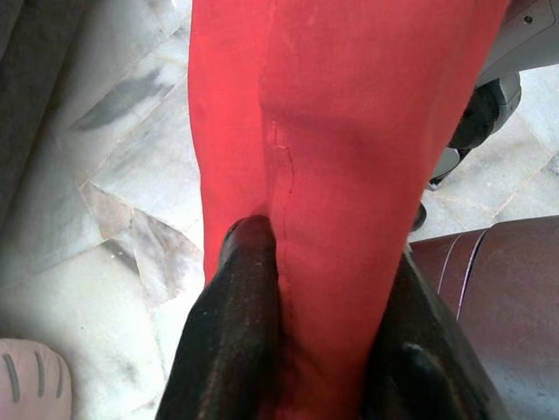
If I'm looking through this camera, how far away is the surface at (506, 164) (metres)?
That's 0.684 metres.
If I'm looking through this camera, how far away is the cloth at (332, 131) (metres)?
That's 0.054 metres.
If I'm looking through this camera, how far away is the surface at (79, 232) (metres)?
That's 0.682 metres.
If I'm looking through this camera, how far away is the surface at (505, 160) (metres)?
That's 0.686 metres.
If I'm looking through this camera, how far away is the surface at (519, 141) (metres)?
That's 0.692 metres.
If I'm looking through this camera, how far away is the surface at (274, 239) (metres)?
That's 0.069 metres.
